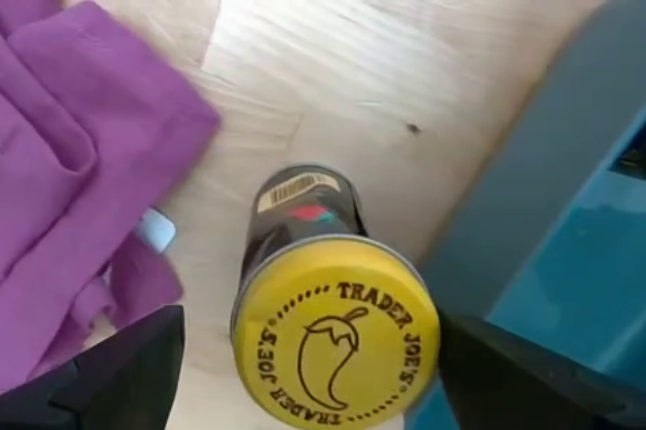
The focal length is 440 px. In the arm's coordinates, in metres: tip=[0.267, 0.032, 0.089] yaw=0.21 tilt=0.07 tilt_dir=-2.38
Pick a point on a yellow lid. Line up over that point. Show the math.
Yellow lid: at (335, 338)
Where the gripper would land: (311, 321)
Gap right in the picture ≈ 0.006 m
Gap up in the picture ≈ 0.002 m
Picture right, in the arm's axes = (cos(yaw), sin(yaw)) = (cos(0.21), sin(0.21)) = (0.978, 0.208)
Picture up, in the arm's axes = (-sin(yaw), cos(yaw)) = (-0.208, 0.978)
Move = gap right × picture right + gap up × picture up = 0.006 × (0.978, 0.208) + 0.002 × (-0.208, 0.978) = (0.005, 0.003) m
Target = tip + move = (0.267, 0.032) + (0.005, 0.003) = (0.272, 0.035) m
Length of the move = √(0.005² + 0.003²) = 0.006 m
Lined up already (within 0.02 m)? 0.006 < 0.02, so yes
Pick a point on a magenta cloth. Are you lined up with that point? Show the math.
Magenta cloth: at (22, 128)
Where the gripper would land: (311, 321)
Gap right in the picture ≈ -0.102 m
Gap up in the picture ≈ 0.038 m
Picture right, in the arm's axes = (cos(yaw), sin(yaw)) = (cos(0.21), sin(0.21)) = (0.978, 0.208)
Picture up, in the arm's axes = (-sin(yaw), cos(yaw)) = (-0.208, 0.978)
Move = gap right × picture right + gap up × picture up = -0.102 × (0.978, 0.208) + 0.038 × (-0.208, 0.978) = (-0.108, 0.016) m
Target = tip + move = (0.267, 0.032) + (-0.108, 0.016) = (0.159, 0.048) m
Length of the move = √((-0.108)² + 0.016²) = 0.109 m
Lined up (within 0.02 m)? 0.109 ≥ 0.02, so no
